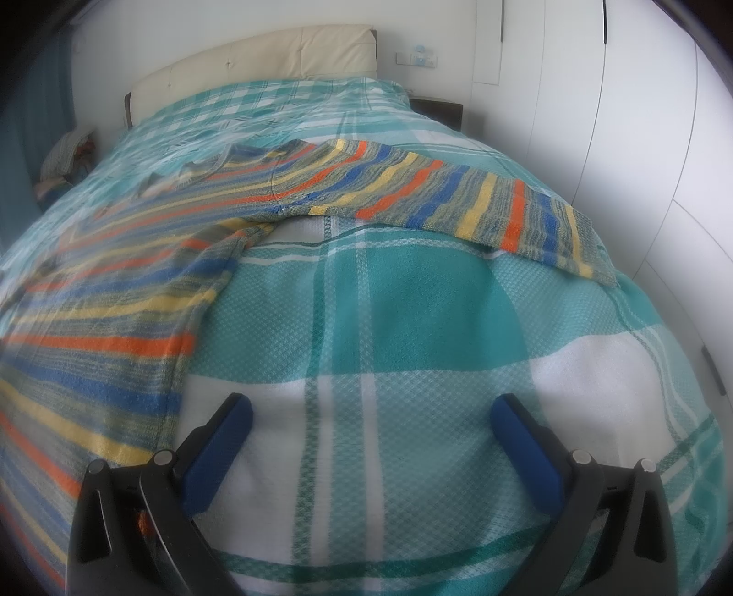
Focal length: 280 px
the surface at (582, 283) depth (from camera) (millimetres) ... 142
the surface at (505, 318) depth (from camera) (millimetres) ... 128
the surface at (385, 266) depth (from camera) (millimetres) ... 147
the surface at (573, 197) depth (from camera) (millimetres) ... 815
the surface at (355, 126) depth (from camera) (millimetres) ... 375
